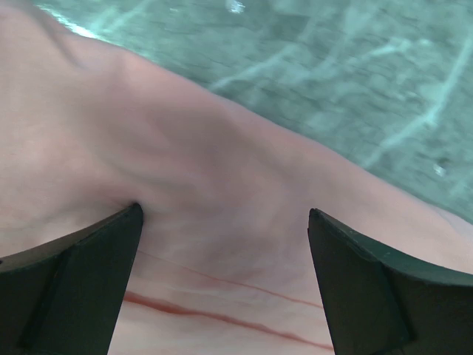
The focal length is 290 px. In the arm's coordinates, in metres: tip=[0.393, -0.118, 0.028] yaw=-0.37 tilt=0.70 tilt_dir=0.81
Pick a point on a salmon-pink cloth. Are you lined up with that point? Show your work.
Salmon-pink cloth: pixel (106, 131)
Where the gripper would land if lowered straight down: (216, 204)
Gap right in the image: about -0.054 m
Gap up in the image: about 0.041 m
Image right, in the arm's axes = (cos(yaw), sin(yaw)) = (cos(-0.37), sin(-0.37)) = (0.932, -0.362)
Image up, in the arm's axes = (-sin(yaw), cos(yaw)) = (0.362, 0.932)
Move = gap right * image right + gap up * image up = -0.054 * (0.932, -0.362) + 0.041 * (0.362, 0.932) = (-0.035, 0.058) m
Target = tip + move = (0.393, -0.118) + (-0.035, 0.058) = (0.358, -0.060) m
Distance to move = sqrt((-0.035)^2 + 0.058^2) = 0.068 m
Lined up (within 0.02 m)? 0.068 >= 0.02, so no
